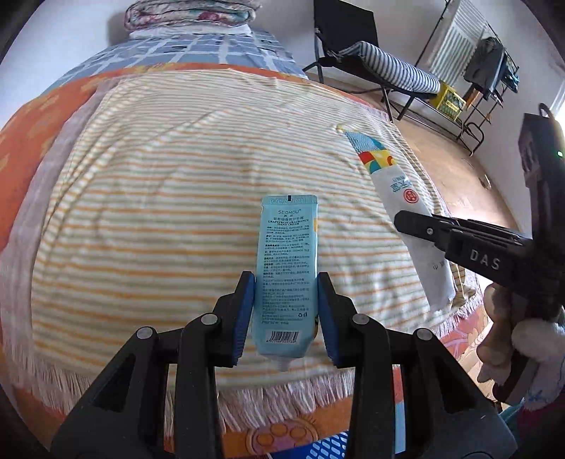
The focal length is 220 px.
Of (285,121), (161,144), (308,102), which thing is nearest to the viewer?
(161,144)

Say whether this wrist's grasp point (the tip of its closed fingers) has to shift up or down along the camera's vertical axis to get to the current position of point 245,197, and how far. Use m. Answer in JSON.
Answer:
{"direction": "up", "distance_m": 0.058}

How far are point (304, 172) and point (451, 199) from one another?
123.5 cm

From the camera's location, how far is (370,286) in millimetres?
178

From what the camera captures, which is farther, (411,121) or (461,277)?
(411,121)

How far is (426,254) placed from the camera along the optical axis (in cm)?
14.6

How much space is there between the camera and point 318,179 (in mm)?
234

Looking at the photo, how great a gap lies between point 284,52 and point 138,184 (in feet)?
2.635

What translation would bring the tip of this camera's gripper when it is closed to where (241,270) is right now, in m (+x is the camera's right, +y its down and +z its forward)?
(-0.030, 0.000, 0.024)

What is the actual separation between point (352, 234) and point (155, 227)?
0.177m

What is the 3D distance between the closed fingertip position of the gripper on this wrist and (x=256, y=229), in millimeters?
59

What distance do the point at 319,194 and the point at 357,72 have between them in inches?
34.60

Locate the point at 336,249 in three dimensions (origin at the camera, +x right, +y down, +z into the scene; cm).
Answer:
(4.7, 2.3, 18.9)

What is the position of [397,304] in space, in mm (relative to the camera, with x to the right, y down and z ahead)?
(108, 77, 177)

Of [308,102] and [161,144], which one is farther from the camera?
[308,102]

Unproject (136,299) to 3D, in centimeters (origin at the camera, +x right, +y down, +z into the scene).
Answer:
(-10.1, 5.3, 11.9)

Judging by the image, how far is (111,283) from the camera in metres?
0.117

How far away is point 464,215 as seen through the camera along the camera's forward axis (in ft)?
3.176

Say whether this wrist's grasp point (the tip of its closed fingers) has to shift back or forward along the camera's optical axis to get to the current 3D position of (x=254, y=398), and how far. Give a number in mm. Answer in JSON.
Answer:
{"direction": "back", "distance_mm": 19}

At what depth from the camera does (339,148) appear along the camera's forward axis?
282 mm

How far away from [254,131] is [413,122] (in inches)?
76.92

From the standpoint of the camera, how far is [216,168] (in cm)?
20.1

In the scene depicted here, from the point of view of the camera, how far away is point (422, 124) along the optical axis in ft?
5.397

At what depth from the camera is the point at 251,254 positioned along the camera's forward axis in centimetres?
16.3

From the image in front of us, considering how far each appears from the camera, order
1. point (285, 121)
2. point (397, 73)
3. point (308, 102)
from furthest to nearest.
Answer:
point (397, 73)
point (308, 102)
point (285, 121)

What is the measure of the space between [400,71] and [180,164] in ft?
3.282
